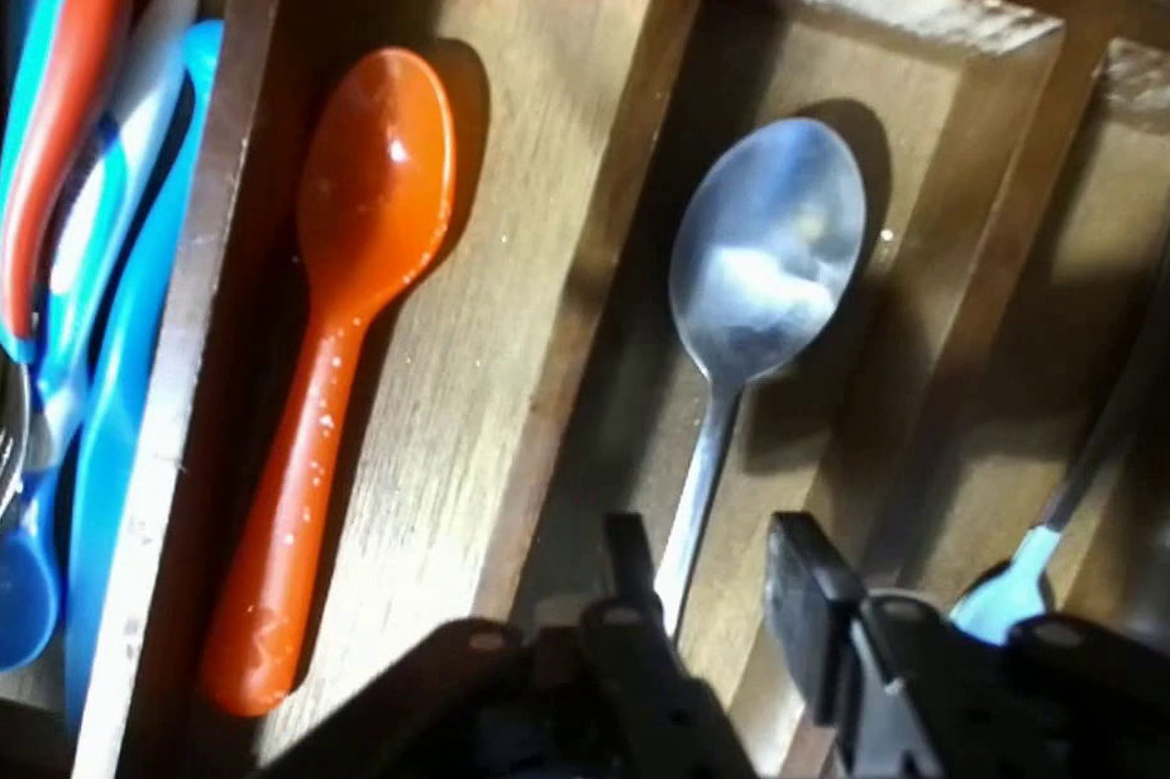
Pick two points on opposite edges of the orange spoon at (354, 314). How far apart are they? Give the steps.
Actual span: about 15.6 cm
Opposite edges: (275, 709), (408, 49)
Span in pixels = sqrt((408 - 275)^2 + (709 - 49)^2) = 673 px
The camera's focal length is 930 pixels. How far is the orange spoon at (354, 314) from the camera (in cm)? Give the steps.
Distance = focal length * actual span / span in pixels = 930 * 15.6 / 673 = 21.6 cm
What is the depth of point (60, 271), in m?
0.197
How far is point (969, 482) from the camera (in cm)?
22.3
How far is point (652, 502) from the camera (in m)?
0.224
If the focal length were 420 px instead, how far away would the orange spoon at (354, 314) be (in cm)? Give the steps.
Distance = focal length * actual span / span in pixels = 420 * 15.6 / 673 = 9.7 cm
